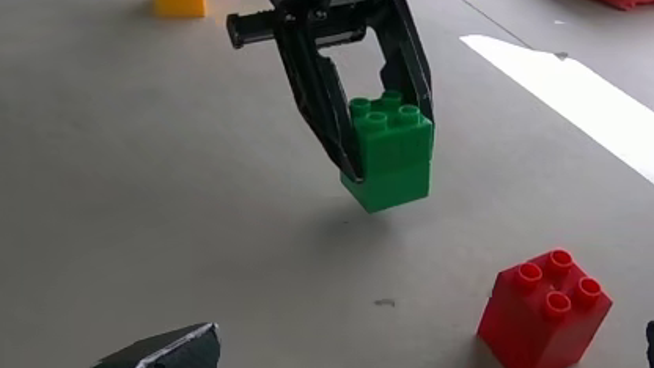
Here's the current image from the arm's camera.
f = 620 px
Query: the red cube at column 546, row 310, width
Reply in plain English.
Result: Something like 4 cm.
